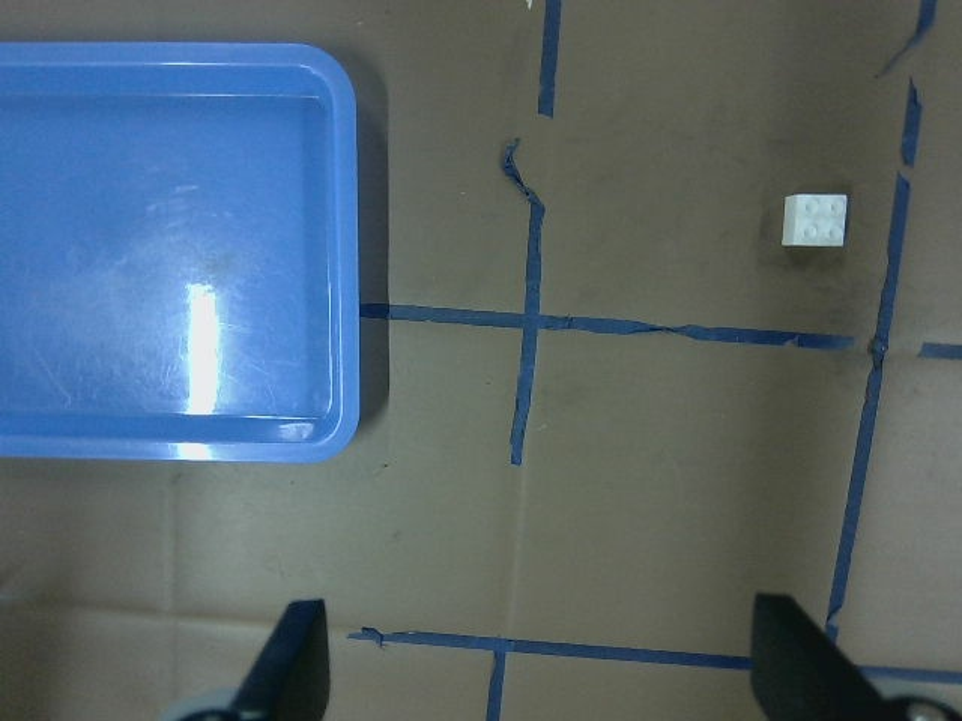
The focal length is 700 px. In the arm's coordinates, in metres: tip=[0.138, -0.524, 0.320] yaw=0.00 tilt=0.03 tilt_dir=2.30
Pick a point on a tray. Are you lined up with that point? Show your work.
Tray: pixel (178, 176)
Going straight down, the gripper lands at: (511, 400)
Offset right in the picture ≈ -0.219 m
Offset up in the picture ≈ 0.157 m
Picture right, in the arm's axes = (cos(yaw), sin(yaw)) = (cos(0.00), sin(0.00)) = (1.000, 0.000)
Picture up, in the arm's axes = (-sin(yaw), cos(yaw)) = (0.000, 1.000)
Move = offset right · picture right + offset up · picture up = -0.219 · (1.000, 0.000) + 0.157 · (0.000, 1.000) = (-0.219, 0.157) m
Goal = tip + move = (0.138, -0.524) + (-0.219, 0.157) = (-0.081, -0.367) m
Length of the move = √((-0.219)² + 0.157²) = 0.269 m
Lined up (within 0.02 m)? 0.269 ≥ 0.02, so no
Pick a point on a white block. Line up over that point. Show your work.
White block: pixel (813, 217)
Going straight down, the gripper lands at: (511, 400)
Offset right in the picture ≈ 0.193 m
Offset up in the picture ≈ 0.118 m
Picture right, in the arm's axes = (cos(yaw), sin(yaw)) = (cos(0.00), sin(0.00)) = (1.000, 0.000)
Picture up, in the arm's axes = (-sin(yaw), cos(yaw)) = (0.000, 1.000)
Move = offset right · picture right + offset up · picture up = 0.193 · (1.000, 0.000) + 0.118 · (0.000, 1.000) = (0.193, 0.118) m
Goal = tip + move = (0.138, -0.524) + (0.193, 0.118) = (0.331, -0.406) m
Length of the move = √(0.193² + 0.118²) = 0.226 m
Lined up before the move (within 0.02 m)? 0.226 ≥ 0.02, so no
